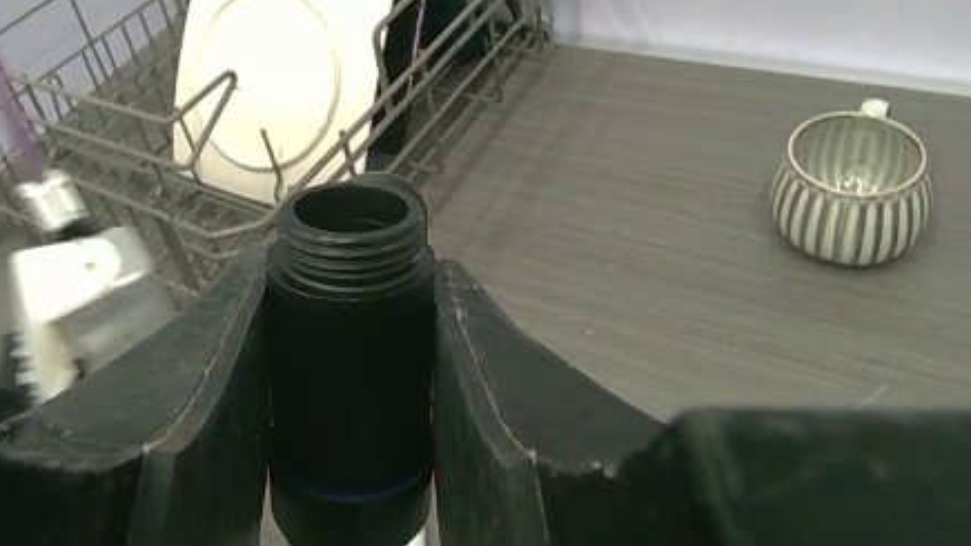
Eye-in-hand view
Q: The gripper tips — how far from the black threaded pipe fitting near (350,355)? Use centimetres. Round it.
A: 3 cm.
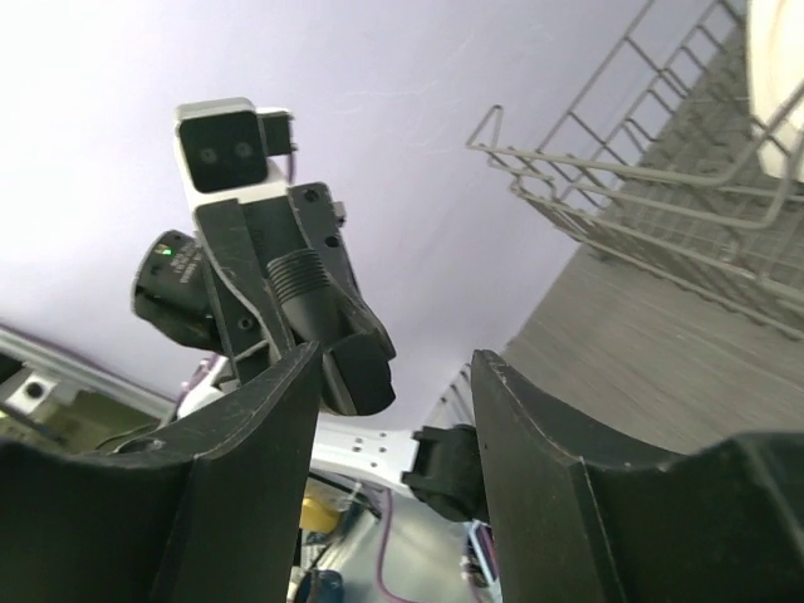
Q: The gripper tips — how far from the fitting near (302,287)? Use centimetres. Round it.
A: 5 cm.
